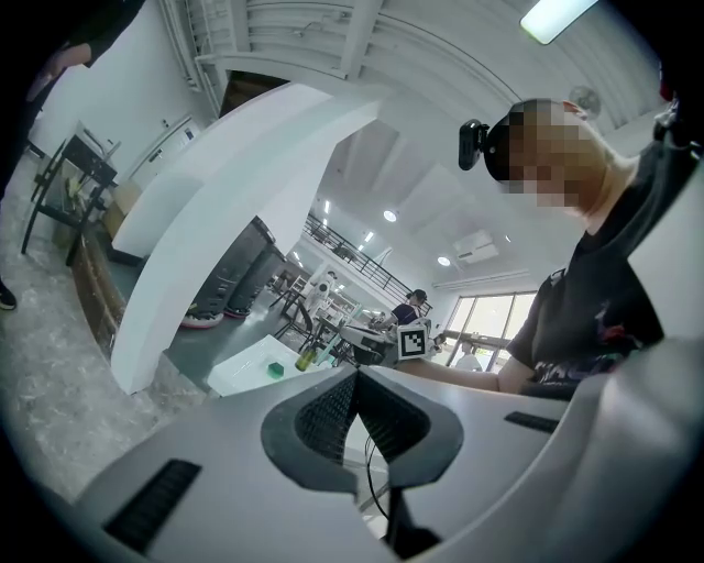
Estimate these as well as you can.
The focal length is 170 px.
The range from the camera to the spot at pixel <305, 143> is 0.7 metres.
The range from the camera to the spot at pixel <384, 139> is 4.4 metres.
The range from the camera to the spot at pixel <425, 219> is 6.1 metres.
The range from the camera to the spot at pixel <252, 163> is 0.6 metres.
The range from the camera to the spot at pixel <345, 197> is 6.9 metres.
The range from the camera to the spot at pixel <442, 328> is 6.2 metres.
